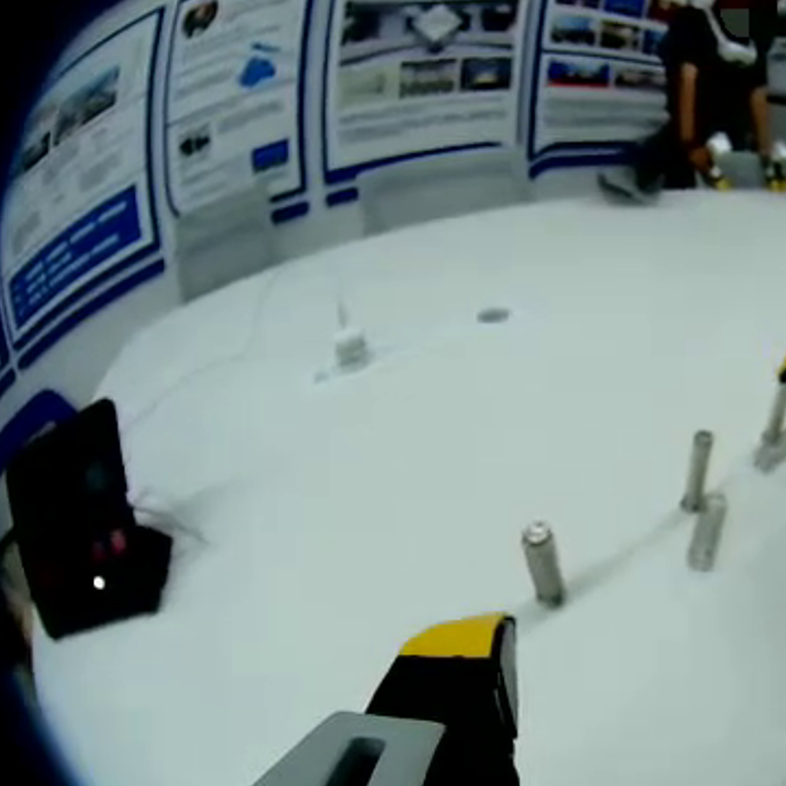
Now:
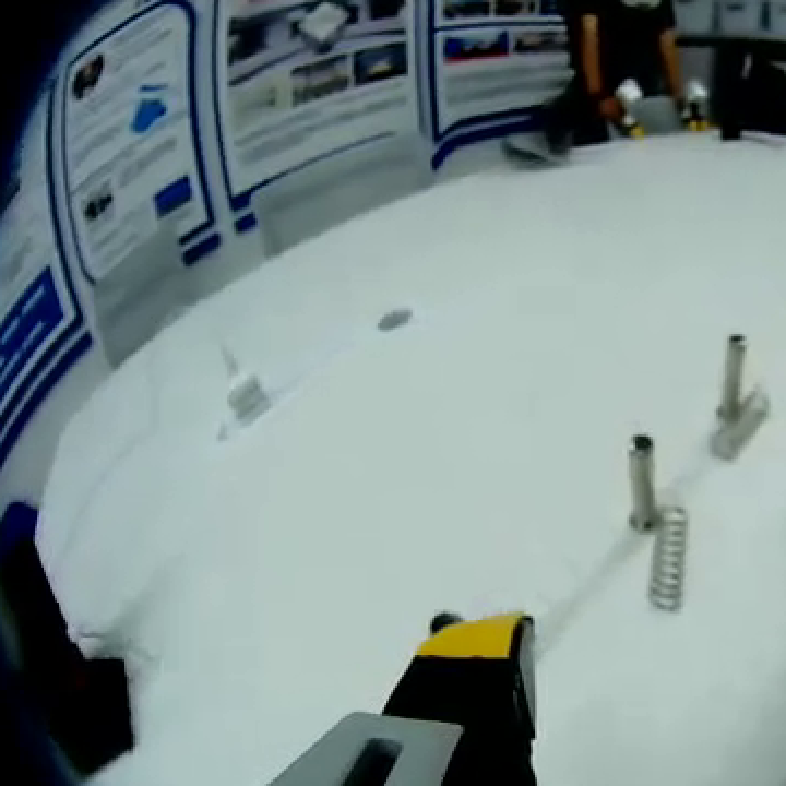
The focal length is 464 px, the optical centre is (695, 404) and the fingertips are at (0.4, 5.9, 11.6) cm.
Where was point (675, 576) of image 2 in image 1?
[710, 554]
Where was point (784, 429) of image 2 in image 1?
out of view
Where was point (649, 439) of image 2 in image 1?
[711, 435]
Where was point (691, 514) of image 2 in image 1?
[729, 508]
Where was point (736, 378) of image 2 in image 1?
[781, 411]
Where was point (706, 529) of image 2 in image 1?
[741, 523]
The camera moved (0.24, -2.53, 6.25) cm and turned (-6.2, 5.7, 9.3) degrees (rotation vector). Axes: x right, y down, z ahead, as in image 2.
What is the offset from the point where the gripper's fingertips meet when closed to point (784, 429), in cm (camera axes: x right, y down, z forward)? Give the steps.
In image 1: out of view, so can't triangulate
Estimated depth ~ 29.5 cm
Right of the camera = (x - centre x) * depth / focal length = (784 - 695) * 29.5 / 464 = 5.7 cm
Down from the camera = (y - centre y) * depth / focal length = (429 - 404) * 29.5 / 464 = 1.6 cm
Offset = (right, down, depth) - fingertips = (5.7, 1.6, 29.5) - (0.4, 5.9, 11.6) = (5.3, -4.3, 17.9) cm
Between the fingers? no
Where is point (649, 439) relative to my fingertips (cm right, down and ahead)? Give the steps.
In image 1: (711, 435)
Lens distortion: small
With the camera's turn undone = (711, 435) rotated by (6.2, -5.7, -9.3) degrees = (666, 386)
Shift in y = 386 - 439 = -53 px
Pixels from centre = 386 - 404 = -18 px
Depth = (focal length * move down - pixels from centre * move ahead) / shift = (464 * (-2.53) - (-18) * 6.25) / (-53) = (-1173.92 - (-112.5)) / (-53) = -1061.42 / (-53) = 20.0 cm
Right of the camera = (x - centre x) * depth / focal length = (649 - 695) * 20.0 / 464 = -2.0 cm
Down from the camera = (y - centre y) * depth / focal length = (439 - 404) * 20.0 / 464 = 1.5 cm
Offset = (right, down, depth) - fingertips = (-2.0, 1.5, 20.0) - (0.4, 5.9, 11.6) = (-2.4, -4.4, 8.4) cm
Between the fingers? no
